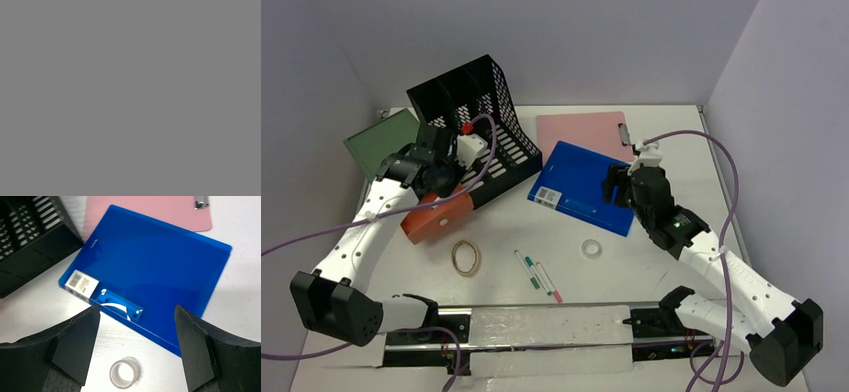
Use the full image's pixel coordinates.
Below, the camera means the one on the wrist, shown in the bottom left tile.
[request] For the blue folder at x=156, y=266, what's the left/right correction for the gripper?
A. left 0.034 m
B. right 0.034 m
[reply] B.
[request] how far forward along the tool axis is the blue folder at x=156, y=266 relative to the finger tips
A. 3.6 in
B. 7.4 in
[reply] B.
